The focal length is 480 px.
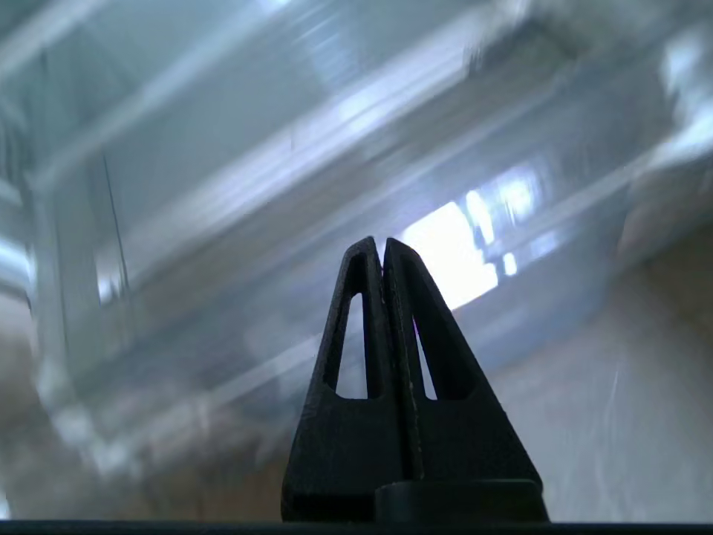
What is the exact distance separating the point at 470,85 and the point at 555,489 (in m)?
0.849

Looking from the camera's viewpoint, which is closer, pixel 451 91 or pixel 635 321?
pixel 451 91

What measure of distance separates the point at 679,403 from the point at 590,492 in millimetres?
242

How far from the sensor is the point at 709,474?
0.889m

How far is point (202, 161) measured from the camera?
1.457 ft

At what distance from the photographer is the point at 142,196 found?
1.459 ft

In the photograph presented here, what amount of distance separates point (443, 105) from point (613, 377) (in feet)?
2.644

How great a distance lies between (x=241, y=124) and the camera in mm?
441

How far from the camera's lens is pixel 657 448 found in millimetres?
930

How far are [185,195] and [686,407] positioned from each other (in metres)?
0.986

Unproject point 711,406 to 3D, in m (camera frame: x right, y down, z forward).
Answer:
(0.662, 0.259, 0.923)

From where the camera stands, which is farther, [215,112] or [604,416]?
[604,416]

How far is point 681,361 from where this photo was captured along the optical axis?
3.169 ft

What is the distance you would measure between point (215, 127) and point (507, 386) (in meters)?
0.864

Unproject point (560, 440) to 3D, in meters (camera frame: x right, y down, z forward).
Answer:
(0.413, 0.351, 0.996)

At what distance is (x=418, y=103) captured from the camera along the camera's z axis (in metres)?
0.438

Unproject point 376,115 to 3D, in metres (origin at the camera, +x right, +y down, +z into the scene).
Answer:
(0.016, -0.134, 0.426)

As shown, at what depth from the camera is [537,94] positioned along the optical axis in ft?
1.387

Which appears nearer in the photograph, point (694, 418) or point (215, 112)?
point (215, 112)

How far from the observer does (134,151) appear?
1.452 feet

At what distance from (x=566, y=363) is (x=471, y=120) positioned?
77.6 cm
